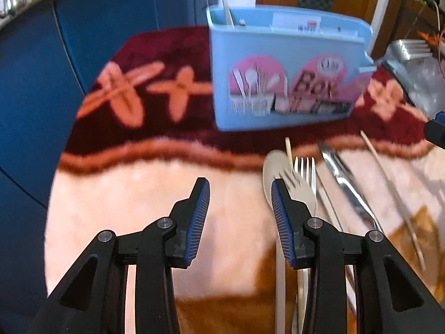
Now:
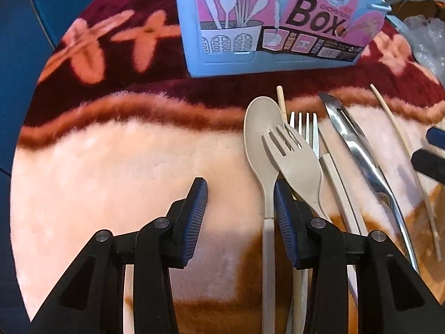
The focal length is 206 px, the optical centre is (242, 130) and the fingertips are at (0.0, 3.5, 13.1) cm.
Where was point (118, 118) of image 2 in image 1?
[162, 158]
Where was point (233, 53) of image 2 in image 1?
[253, 113]
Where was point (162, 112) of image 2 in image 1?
[199, 157]
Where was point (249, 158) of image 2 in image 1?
[265, 192]
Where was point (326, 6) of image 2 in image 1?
[322, 77]
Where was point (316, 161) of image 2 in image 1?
[313, 195]
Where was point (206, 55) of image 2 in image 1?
[232, 114]
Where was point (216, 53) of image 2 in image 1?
[240, 113]
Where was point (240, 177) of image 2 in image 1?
[258, 208]
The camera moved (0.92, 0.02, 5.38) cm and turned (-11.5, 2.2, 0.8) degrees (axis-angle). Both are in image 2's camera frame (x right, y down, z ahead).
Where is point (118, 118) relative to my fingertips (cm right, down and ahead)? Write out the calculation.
Same point in image 1: (162, 158)
Lens distortion: too large to triangulate
Estimated depth ≈ 14.0 cm
Right of the camera ≈ -9.7 cm
Down from the camera ≈ -0.9 cm
Offset = (right, down, depth) − fingertips = (-9.7, -0.9, 14.0) − (0.0, 3.5, 13.1) = (-9.7, -4.4, 0.9) cm
Would closing now pinch that exact spot? no
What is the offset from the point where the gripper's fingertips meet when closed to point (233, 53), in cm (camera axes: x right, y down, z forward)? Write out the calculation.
Same point in image 1: (253, 113)
Lens distortion: too large to triangulate
Estimated depth ≈ 15.2 cm
Right of the camera ≈ -0.7 cm
Down from the camera ≈ -5.9 cm
Offset = (right, down, depth) − fingertips = (-0.7, -5.9, 15.2) − (0.0, 3.5, 13.1) = (-0.7, -9.4, 2.1) cm
Would closing now pinch that exact spot? no
